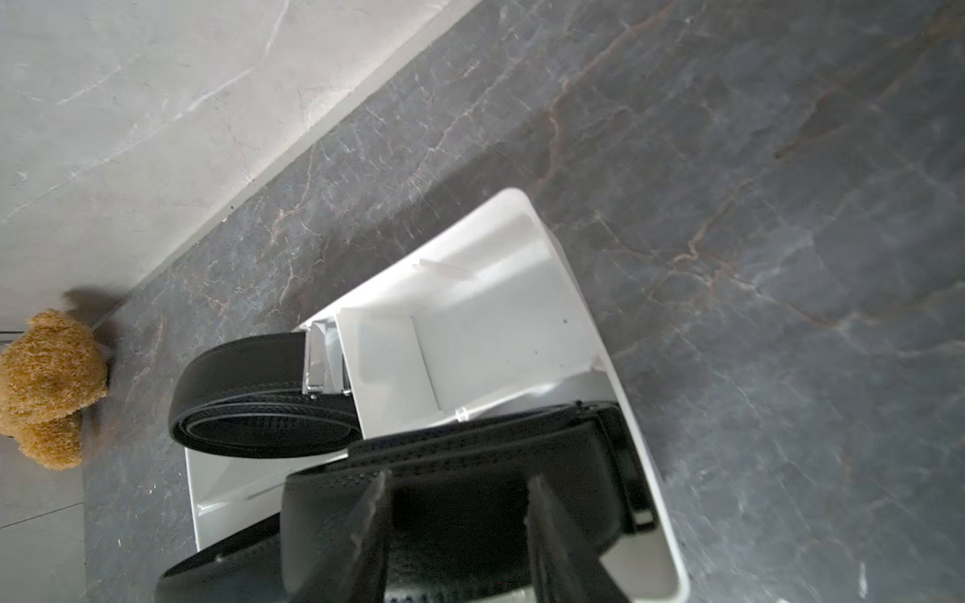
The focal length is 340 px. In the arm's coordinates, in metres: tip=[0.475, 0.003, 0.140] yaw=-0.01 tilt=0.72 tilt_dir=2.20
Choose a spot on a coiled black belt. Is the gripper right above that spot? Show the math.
Coiled black belt: pixel (243, 411)
Where the gripper would land: (470, 495)
Gap right in the image ≈ -0.164 m
Gap up in the image ≈ 0.000 m
Image right, in the arm's axes = (cos(yaw), sin(yaw)) = (cos(-0.01), sin(-0.01)) = (1.000, -0.010)
Image up, in the arm's axes = (-sin(yaw), cos(yaw)) = (0.010, 1.000)
Move = gap right × image right + gap up × image up = -0.164 × (1.000, -0.010) + 0.000 × (0.010, 1.000) = (-0.164, 0.002) m
Goal = tip + move = (0.475, 0.003) + (-0.164, 0.002) = (0.311, 0.005) m
Length of the move = √((-0.164)² + 0.002²) = 0.164 m
Lined up (within 0.02 m)? 0.164 ≥ 0.02, so no
